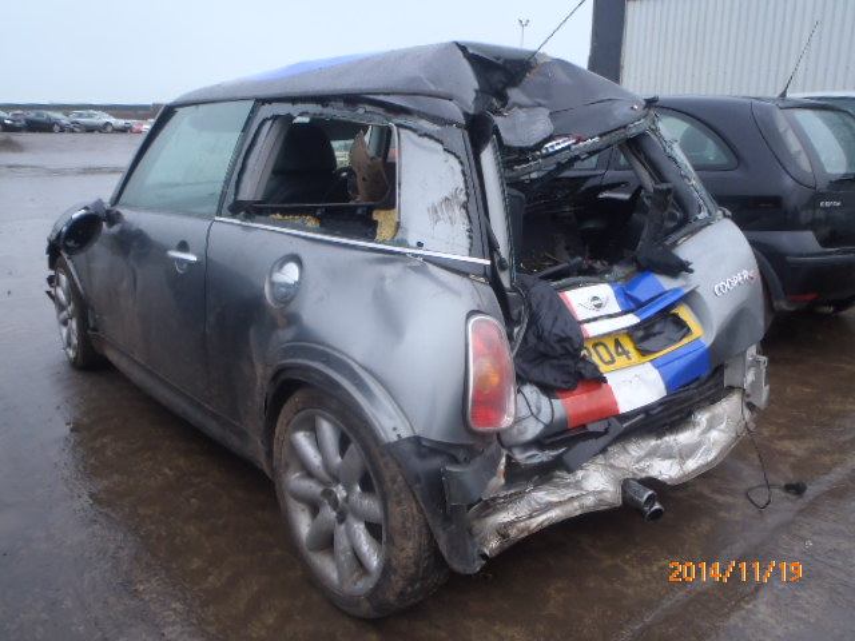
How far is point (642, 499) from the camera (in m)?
1.85
